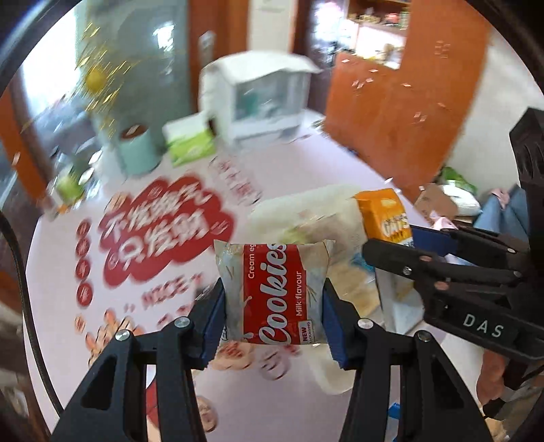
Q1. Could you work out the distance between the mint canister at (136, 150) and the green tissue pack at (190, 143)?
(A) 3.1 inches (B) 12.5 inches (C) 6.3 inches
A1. C

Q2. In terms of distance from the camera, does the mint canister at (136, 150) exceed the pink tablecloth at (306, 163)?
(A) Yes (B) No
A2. B

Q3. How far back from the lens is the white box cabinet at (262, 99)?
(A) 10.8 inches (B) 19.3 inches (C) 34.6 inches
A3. B

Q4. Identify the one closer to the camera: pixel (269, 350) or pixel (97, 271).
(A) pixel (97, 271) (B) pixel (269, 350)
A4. B

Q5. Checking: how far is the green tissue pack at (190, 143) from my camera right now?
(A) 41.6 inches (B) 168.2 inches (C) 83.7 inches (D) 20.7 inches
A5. D

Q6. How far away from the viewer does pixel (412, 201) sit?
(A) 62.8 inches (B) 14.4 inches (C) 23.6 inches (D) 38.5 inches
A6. A

